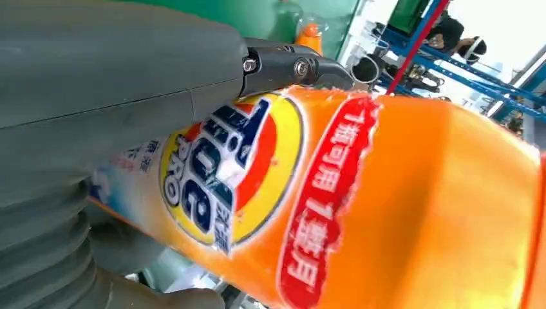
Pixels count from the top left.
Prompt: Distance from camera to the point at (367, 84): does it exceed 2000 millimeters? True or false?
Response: False

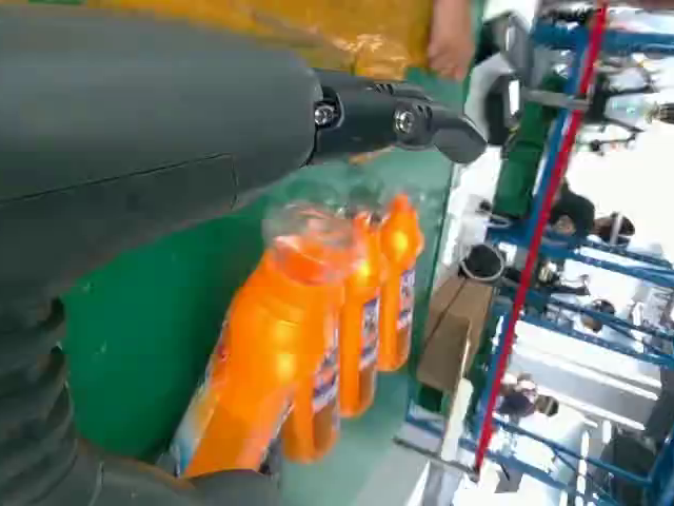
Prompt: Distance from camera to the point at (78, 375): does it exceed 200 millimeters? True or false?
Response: True

